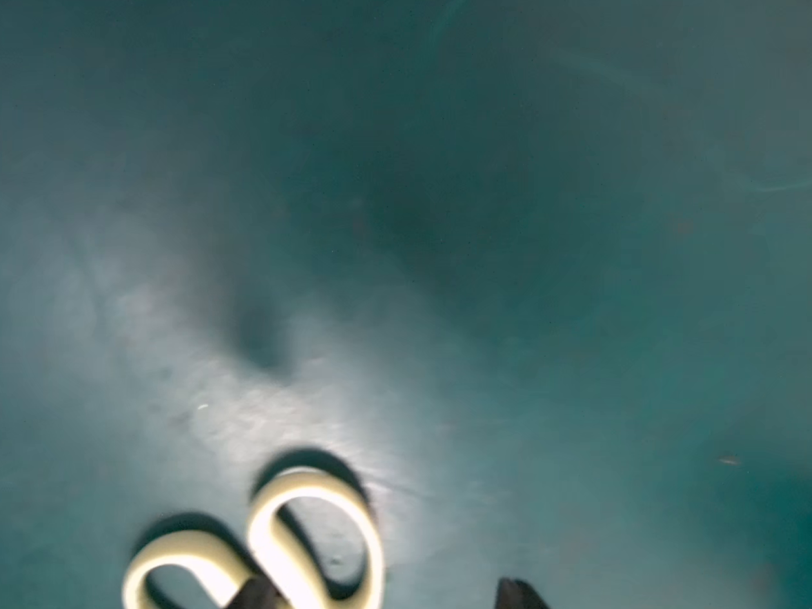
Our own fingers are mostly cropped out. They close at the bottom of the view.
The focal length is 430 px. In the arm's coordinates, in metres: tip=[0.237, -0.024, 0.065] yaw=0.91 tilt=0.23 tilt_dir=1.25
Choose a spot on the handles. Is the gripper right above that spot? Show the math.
Handles: at (311, 589)
Where the gripper would land: (353, 458)
Error right in the picture: about -0.017 m
Error up in the picture: about -0.040 m
Picture right, in the arm's axes = (cos(yaw), sin(yaw)) = (cos(0.91), sin(0.91)) = (0.614, 0.790)
Picture up, in the arm's axes = (-sin(yaw), cos(yaw)) = (-0.790, 0.614)
Move = error right * picture right + error up * picture up = -0.017 * (0.614, 0.790) + (-0.040) * (-0.790, 0.614) = (0.021, -0.038) m
Target = tip + move = (0.237, -0.024) + (0.021, -0.038) = (0.258, -0.062) m
Distance to move = sqrt(0.021^2 + (-0.038)^2) = 0.043 m
Lined up (within 0.02 m)? 0.043 >= 0.02, so no
